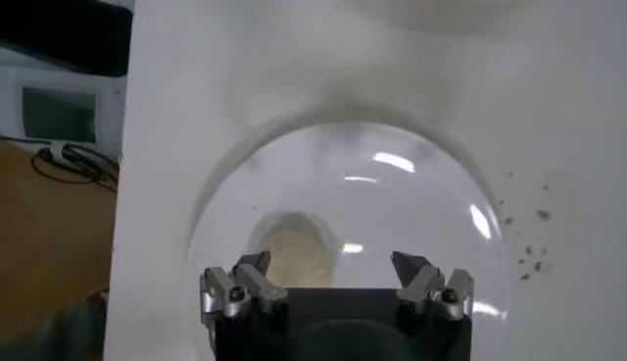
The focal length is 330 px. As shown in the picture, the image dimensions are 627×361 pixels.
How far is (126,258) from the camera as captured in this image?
0.308 metres

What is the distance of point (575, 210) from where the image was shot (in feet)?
1.133

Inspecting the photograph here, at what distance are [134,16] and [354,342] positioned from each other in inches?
13.54

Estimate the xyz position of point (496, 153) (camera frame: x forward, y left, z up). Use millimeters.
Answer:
(337, -187, 32)

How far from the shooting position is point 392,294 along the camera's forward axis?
0.529 ft

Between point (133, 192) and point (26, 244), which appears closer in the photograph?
point (133, 192)

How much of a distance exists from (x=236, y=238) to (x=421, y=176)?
192 millimetres

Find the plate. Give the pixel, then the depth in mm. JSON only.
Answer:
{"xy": [411, 197], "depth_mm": 327}

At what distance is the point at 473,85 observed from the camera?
33.2cm

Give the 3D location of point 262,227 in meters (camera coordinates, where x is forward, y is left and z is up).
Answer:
(0.314, 0.053, -0.041)

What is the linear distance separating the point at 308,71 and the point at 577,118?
28.6 cm

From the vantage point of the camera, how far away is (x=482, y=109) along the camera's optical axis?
33.4 centimetres

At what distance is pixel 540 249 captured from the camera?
34.3cm

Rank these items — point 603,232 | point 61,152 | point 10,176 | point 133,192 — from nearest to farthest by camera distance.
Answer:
1. point 133,192
2. point 603,232
3. point 61,152
4. point 10,176

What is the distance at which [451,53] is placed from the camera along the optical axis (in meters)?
0.330

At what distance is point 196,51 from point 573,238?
0.435m

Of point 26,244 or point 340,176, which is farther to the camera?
point 26,244

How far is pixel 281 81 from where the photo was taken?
318 mm
